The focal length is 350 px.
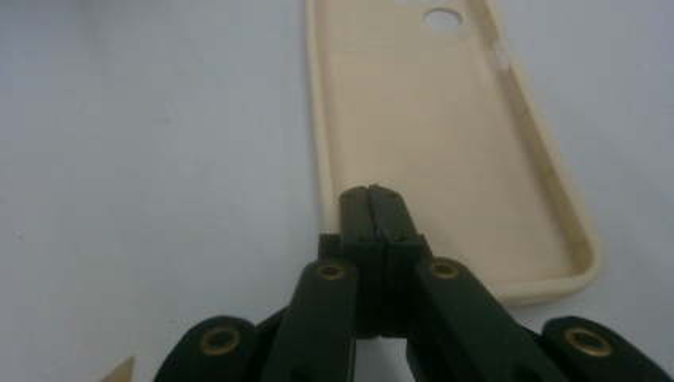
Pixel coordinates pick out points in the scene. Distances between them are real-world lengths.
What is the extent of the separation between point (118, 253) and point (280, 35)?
0.384 ft

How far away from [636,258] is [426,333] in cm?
9.9

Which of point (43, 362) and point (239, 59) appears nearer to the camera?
point (43, 362)

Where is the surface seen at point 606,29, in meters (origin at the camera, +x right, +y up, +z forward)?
(0.126, 0.075, 0.160)

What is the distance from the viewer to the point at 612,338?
0.177 ft

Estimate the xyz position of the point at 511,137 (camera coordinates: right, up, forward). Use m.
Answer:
(0.069, 0.021, 0.136)

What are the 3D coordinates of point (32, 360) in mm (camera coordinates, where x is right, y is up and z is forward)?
(-96, -54, 109)

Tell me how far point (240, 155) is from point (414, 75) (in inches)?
3.23

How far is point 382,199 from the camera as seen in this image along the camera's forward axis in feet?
0.300

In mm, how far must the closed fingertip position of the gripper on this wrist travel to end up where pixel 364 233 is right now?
34

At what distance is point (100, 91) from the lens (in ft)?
0.504

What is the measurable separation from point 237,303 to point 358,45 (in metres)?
0.122

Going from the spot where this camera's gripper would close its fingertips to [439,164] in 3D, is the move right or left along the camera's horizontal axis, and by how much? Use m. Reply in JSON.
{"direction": "right", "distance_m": 0.028}

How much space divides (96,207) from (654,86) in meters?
0.231

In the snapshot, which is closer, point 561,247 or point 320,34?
point 561,247

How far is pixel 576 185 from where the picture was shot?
127mm

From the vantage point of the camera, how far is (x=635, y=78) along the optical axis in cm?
14.7

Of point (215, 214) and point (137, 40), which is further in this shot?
point (137, 40)

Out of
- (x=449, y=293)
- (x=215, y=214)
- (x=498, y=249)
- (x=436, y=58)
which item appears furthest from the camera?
(x=436, y=58)

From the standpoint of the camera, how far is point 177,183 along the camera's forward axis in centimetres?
13.3

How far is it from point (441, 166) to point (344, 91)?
0.180 feet

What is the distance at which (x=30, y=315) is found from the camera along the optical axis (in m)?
0.114

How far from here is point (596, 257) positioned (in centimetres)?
11.4

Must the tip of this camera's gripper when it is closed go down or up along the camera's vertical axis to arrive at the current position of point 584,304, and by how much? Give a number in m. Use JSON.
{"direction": "down", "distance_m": 0.026}

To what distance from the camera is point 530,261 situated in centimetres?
9.4

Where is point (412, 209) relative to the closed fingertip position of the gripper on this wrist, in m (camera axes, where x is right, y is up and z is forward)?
(0.014, 0.001, -0.008)

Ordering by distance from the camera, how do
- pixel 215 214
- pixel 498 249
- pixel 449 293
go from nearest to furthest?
1. pixel 449 293
2. pixel 498 249
3. pixel 215 214
